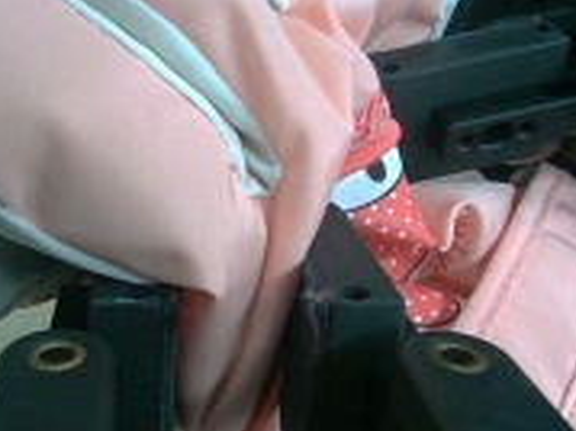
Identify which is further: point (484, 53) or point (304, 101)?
point (484, 53)

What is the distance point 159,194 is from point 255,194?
16 millimetres

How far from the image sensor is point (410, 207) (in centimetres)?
12.6

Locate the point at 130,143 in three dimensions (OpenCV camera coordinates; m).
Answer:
(-0.017, -0.008, 0.074)

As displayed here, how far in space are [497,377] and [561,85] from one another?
0.269ft

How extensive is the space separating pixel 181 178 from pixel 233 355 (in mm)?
26

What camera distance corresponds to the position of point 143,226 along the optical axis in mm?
76

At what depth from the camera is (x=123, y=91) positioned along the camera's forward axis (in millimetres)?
73

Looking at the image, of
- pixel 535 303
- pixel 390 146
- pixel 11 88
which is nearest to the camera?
pixel 11 88

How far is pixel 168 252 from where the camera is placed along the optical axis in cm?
7.9

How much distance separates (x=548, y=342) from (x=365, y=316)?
0.200ft

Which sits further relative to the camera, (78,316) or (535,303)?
(535,303)

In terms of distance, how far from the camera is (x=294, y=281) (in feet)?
0.29

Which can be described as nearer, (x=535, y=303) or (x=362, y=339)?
(x=362, y=339)

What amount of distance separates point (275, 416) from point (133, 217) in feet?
0.12

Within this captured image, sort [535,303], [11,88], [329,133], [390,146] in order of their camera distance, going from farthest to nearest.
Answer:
[535,303], [390,146], [329,133], [11,88]

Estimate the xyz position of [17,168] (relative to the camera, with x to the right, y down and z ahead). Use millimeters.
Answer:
(-29, -5, 70)

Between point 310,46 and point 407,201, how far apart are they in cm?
4.0

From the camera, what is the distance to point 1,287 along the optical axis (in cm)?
8.0

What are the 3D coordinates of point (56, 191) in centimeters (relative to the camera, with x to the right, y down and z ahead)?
(-2.5, -0.3, 7.2)

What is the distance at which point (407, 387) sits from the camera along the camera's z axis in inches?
2.81

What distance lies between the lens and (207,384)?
0.09m

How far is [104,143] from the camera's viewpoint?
7.2 centimetres
